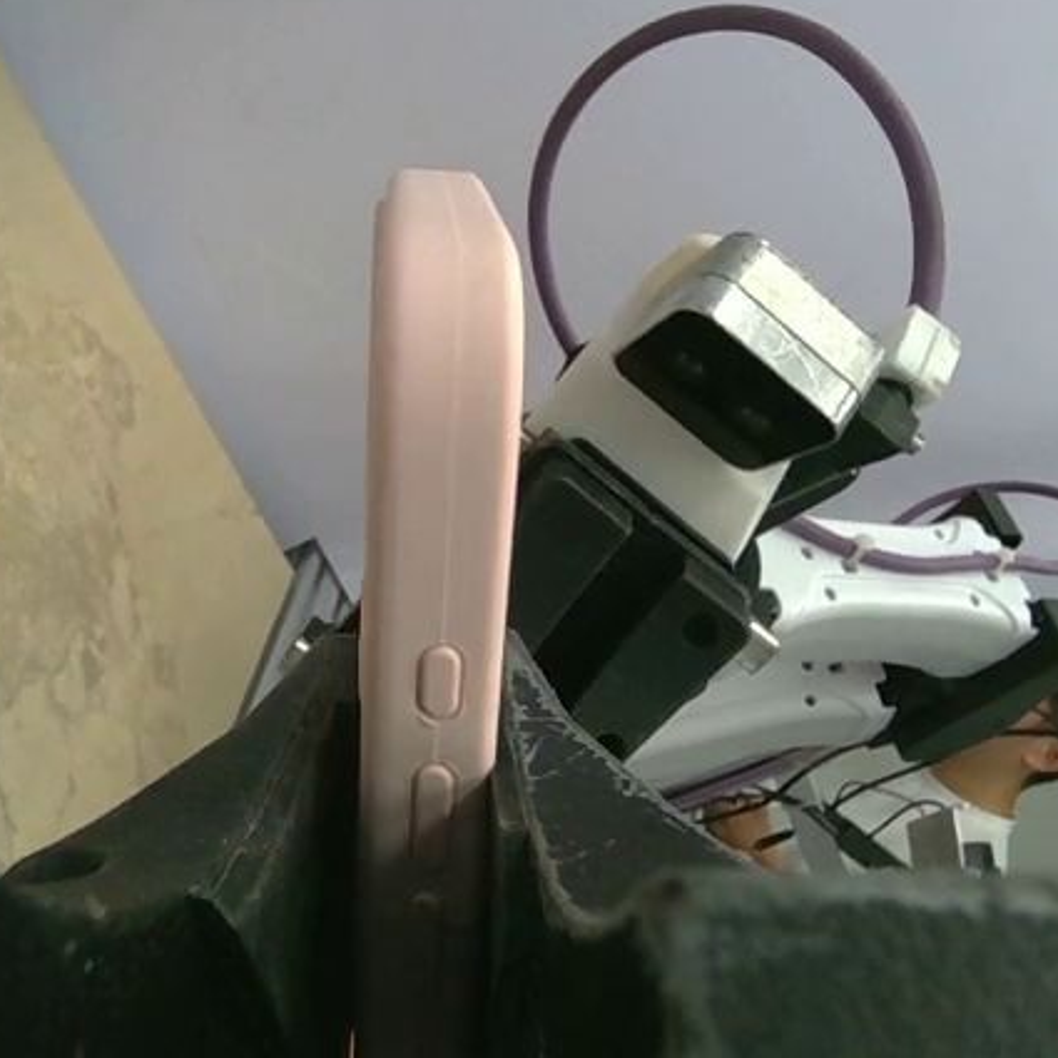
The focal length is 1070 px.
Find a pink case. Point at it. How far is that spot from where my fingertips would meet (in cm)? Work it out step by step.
Where the fingertips would meet: pixel (422, 652), depth ≈ 14.8 cm
Pink case: pixel (444, 349), depth ≈ 8.7 cm
Ahead = object depth − fingertip depth = 8.7 − 14.8 = -6.1 cm
Right of the fingertips ≈ 0.5 cm
Down from the fingertips ≈ -3.5 cm
Distance = √(ahead² + right² + down²) = √((-6.1)² + 0.5² + (-3.5)²) = 7.1 cm
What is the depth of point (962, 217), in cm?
71.1
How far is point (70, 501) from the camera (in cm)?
53.9
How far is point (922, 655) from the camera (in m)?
0.479
